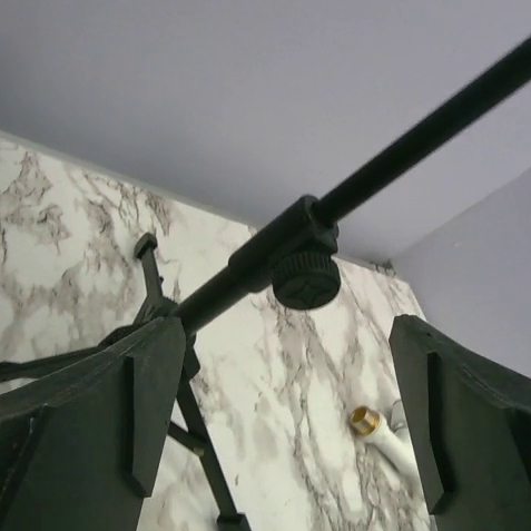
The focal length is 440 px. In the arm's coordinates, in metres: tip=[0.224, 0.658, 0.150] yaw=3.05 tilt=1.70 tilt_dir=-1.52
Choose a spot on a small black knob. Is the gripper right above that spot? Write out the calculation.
Small black knob: pixel (305, 278)
Going straight down, the gripper lands at: (91, 459)
Error right in the picture ≈ -0.008 m (measured parallel to the ground, though from here the point appears right of the landing spot)
Error up in the picture ≈ 0.004 m
Picture right, in the arm's axes = (cos(yaw), sin(yaw)) = (cos(3.05), sin(3.05)) = (-0.996, 0.091)
Picture up, in the arm's axes = (-sin(yaw), cos(yaw)) = (-0.091, -0.996)
Move = error right · picture right + error up · picture up = -0.008 · (-0.996, 0.091) + 0.004 · (-0.091, -0.996) = (0.008, -0.005) m
Target = tip + move = (0.224, 0.658) + (0.008, -0.005) = (0.232, 0.653) m
Length of the move = √(0.008² + (-0.005)²) = 0.009 m
Lined up (within 0.02 m)? 0.009 < 0.02, so yes
